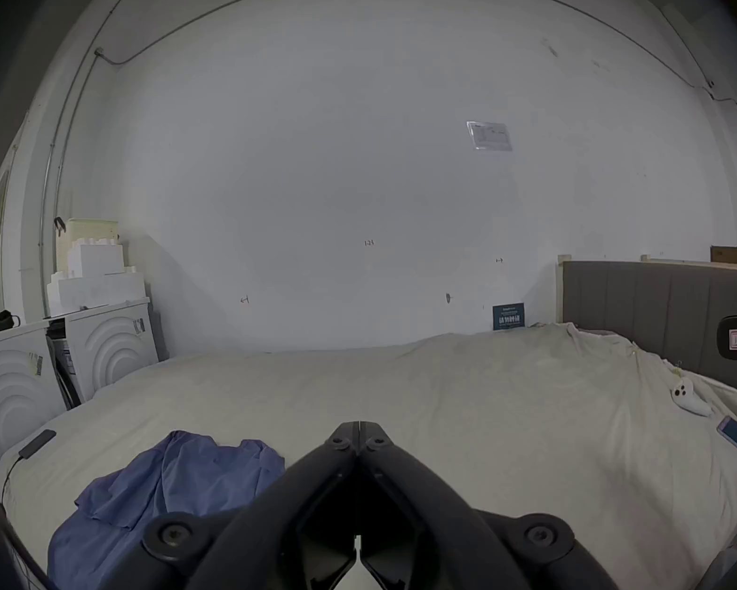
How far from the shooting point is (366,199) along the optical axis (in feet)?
3.840

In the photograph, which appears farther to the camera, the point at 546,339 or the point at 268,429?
the point at 546,339

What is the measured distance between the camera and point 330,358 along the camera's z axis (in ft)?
3.369

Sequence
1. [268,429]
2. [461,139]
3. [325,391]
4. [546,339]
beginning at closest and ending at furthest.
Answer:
[268,429] < [325,391] < [546,339] < [461,139]

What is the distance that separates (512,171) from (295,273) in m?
1.180

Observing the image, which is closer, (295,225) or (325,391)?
(325,391)

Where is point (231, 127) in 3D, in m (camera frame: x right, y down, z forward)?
(-0.735, -0.930, 1.152)

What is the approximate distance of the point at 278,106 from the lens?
113.2 centimetres

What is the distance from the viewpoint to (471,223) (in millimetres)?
1162

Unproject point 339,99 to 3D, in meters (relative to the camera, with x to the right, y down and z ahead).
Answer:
(-0.135, -0.992, 1.118)

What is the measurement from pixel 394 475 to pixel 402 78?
157.0cm

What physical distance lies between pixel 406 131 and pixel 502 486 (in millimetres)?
1355

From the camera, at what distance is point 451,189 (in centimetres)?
115.1

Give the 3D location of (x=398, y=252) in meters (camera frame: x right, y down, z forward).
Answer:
(0.137, -0.191, 1.189)

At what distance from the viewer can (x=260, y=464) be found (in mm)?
348

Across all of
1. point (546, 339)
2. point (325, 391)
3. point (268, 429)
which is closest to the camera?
point (268, 429)

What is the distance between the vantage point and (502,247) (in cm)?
116.6

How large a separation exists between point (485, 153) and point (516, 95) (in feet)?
1.605

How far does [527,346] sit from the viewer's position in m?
0.857

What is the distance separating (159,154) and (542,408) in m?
2.153

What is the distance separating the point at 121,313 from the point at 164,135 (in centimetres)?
113.7

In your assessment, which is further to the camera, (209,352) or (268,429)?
(209,352)

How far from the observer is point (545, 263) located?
1158 millimetres
